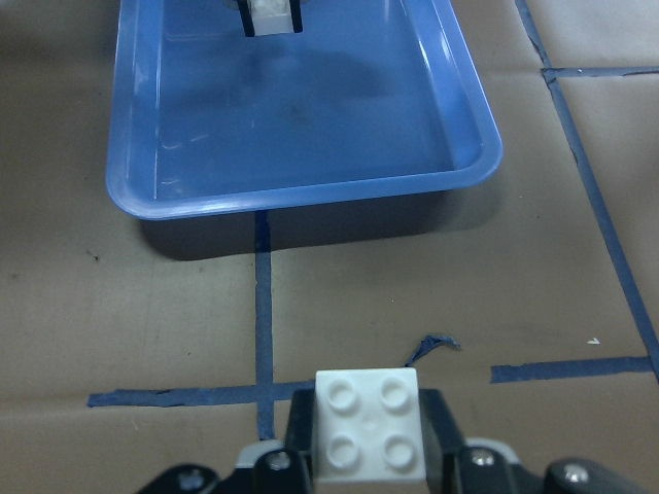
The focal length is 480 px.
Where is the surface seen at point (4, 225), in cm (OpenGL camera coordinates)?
(-22.4, 1.5, -32.7)

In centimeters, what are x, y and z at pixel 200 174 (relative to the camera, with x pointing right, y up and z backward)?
(-9.5, 5.3, -34.7)

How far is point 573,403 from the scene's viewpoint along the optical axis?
279 mm

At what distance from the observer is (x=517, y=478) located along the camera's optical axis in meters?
0.114

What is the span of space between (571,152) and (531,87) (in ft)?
0.223

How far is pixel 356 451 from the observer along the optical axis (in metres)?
0.138

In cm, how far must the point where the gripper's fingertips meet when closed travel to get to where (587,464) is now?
7.2

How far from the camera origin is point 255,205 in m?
0.298

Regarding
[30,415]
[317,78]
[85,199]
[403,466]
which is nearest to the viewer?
[403,466]

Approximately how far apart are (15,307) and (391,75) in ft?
1.046

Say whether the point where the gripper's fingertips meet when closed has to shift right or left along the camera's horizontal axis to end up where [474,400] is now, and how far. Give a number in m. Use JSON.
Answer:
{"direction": "right", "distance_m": 0.071}

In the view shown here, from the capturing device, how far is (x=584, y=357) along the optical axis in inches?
11.48

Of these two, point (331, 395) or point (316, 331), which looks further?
point (316, 331)

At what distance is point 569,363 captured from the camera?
29.0cm

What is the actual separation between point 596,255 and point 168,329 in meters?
0.284

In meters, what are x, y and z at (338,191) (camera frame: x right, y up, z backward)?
(0.004, 0.035, -0.303)

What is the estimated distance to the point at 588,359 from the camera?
0.291 m

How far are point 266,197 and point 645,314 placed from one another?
253 millimetres

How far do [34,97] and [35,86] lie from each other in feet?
0.037

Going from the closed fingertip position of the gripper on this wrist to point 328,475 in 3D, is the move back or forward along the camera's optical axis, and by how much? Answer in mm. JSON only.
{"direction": "back", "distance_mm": 22}

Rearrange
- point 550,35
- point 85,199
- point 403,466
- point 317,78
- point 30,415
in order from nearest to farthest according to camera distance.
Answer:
point 403,466 < point 30,415 < point 85,199 < point 317,78 < point 550,35

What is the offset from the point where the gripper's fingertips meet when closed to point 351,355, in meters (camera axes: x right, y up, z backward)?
(0.000, -0.008, -0.130)

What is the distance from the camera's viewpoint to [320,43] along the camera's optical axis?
0.407m

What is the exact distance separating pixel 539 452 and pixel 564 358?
2.31 inches

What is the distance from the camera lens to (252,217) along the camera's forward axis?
13.05 inches

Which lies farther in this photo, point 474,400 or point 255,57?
point 255,57

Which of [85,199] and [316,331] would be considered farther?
[85,199]
